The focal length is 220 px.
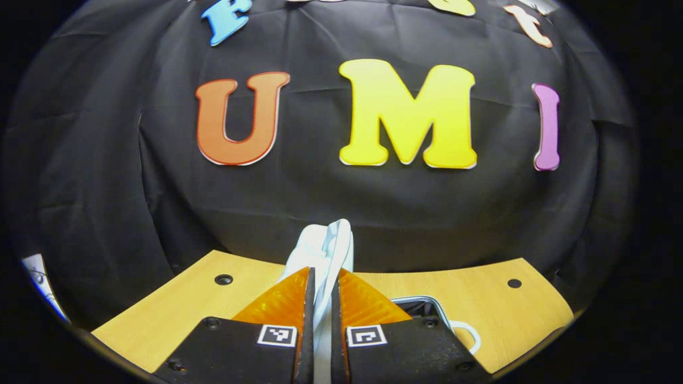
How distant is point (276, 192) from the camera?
507mm

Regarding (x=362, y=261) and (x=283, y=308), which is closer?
(x=283, y=308)

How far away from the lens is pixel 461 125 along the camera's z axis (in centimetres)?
41.3

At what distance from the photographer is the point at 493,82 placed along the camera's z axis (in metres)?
0.376

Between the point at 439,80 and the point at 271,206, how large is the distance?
54.2 centimetres

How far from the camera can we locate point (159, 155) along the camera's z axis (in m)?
0.470

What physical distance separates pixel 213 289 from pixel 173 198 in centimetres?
36.3

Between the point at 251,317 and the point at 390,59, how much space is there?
54.8cm

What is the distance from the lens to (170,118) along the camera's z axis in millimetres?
453

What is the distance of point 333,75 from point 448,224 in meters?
0.497

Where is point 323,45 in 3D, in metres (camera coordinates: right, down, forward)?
(-0.039, -0.410, 0.406)

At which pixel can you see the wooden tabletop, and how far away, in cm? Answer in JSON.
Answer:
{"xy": [182, 309], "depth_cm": 29.2}

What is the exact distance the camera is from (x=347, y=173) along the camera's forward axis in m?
0.473

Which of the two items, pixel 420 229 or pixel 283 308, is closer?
pixel 283 308

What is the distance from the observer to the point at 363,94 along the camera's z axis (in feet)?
1.387

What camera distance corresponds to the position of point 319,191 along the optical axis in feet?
1.623

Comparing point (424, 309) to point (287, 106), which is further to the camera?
point (287, 106)

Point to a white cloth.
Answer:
[327, 249]

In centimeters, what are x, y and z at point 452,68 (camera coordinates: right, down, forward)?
(28.0, -33.5, 38.3)
